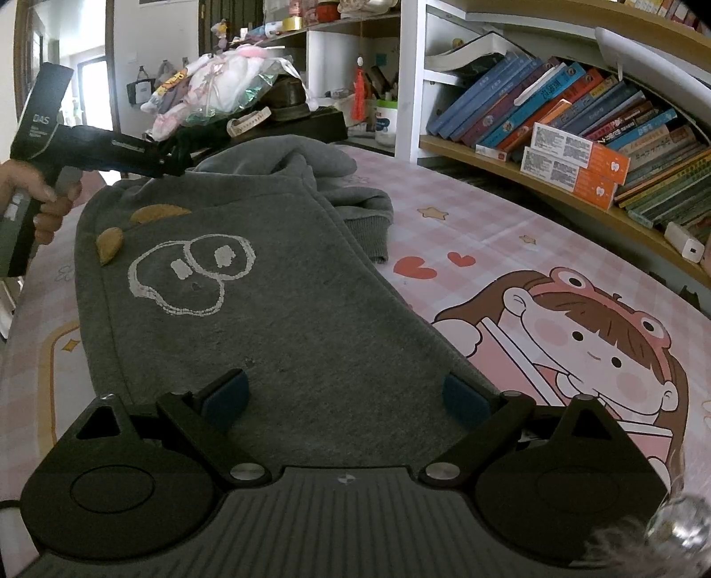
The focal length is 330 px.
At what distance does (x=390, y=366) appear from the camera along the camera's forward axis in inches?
5.84

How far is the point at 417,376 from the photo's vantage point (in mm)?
143

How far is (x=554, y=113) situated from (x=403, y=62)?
0.258m

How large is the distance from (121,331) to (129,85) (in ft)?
8.766

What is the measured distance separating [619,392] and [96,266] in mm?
362

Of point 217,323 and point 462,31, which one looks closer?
point 217,323

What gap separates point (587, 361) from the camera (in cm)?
17.3

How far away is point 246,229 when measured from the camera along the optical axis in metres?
0.224

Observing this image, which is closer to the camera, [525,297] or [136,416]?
[136,416]

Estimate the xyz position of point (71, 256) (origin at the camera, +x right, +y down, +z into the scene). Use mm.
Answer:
(-298, -43, 269)

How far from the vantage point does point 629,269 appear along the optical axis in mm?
279

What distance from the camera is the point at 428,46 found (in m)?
0.465

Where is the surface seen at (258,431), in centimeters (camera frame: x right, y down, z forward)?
(-3.4, 5.4, 12.1)

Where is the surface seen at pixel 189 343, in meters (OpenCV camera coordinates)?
(-0.078, 0.024, 0.154)

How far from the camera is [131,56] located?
1.594 meters

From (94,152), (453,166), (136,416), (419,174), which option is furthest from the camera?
(453,166)

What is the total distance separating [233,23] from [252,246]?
203.8 cm

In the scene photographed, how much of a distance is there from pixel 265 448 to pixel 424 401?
0.068m

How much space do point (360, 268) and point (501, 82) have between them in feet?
1.544

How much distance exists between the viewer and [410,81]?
45.8cm

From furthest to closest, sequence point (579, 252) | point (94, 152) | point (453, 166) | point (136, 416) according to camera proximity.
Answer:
point (453, 166) → point (579, 252) → point (94, 152) → point (136, 416)

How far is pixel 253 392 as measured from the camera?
0.447ft
